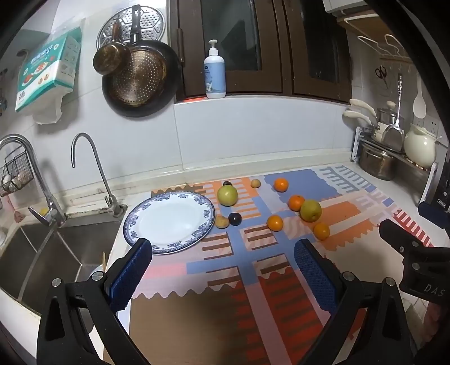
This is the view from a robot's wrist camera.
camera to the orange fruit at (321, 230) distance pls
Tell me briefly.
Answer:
28.4 centimeters, roughly.
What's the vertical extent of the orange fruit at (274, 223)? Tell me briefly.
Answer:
It stands 2.5 centimeters high.
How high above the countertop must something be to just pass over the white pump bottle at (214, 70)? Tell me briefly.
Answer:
It reaches 37.6 centimeters.
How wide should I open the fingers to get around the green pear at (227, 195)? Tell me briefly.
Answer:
I'd say 4.8 centimeters.
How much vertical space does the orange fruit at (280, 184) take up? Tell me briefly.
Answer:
It stands 3.1 centimeters high.
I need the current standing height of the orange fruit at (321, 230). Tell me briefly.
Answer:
I'd say 2.6 centimeters.
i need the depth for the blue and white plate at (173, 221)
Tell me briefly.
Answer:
The depth is 37.5 centimeters.
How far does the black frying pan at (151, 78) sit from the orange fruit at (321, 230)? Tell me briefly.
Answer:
Around 50.7 centimeters.
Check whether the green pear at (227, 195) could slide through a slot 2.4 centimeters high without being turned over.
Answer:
no
